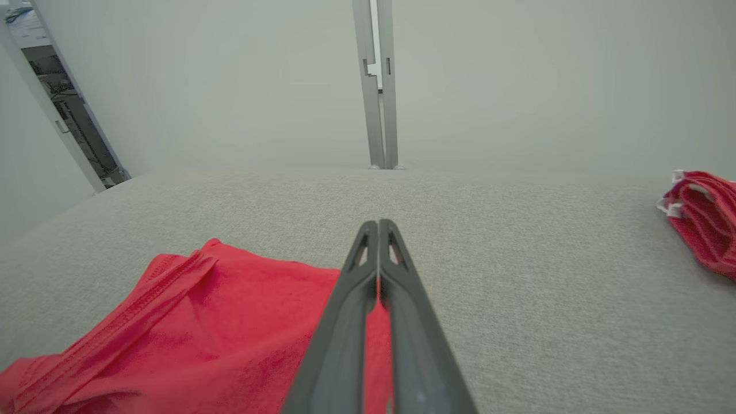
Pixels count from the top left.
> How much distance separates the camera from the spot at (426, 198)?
35.5 cm
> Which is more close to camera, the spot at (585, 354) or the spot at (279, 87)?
The spot at (585, 354)
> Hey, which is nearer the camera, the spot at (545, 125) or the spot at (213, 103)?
The spot at (545, 125)
